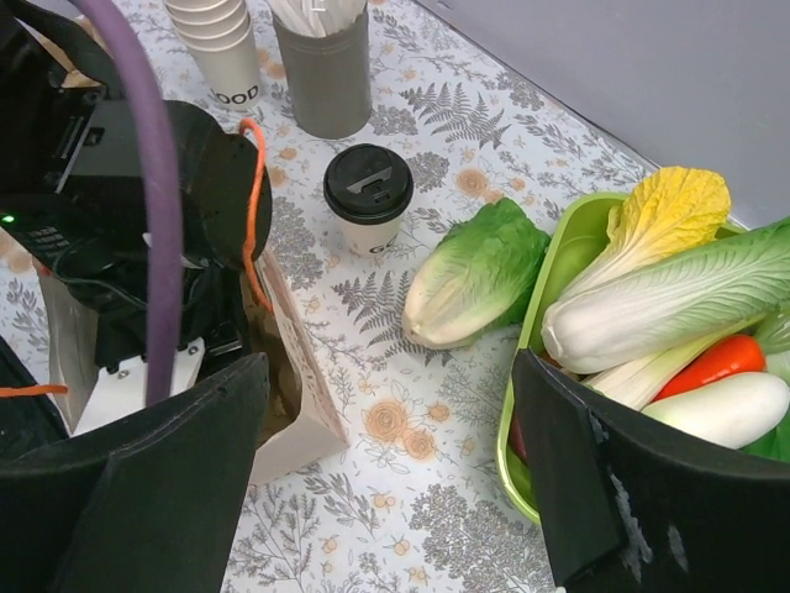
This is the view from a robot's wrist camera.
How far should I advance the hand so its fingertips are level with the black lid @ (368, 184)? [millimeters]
310 millimeters.
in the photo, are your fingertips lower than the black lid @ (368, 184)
Yes.
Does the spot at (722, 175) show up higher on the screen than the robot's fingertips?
Yes.
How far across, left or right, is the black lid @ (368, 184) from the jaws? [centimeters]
2.6 centimeters left.
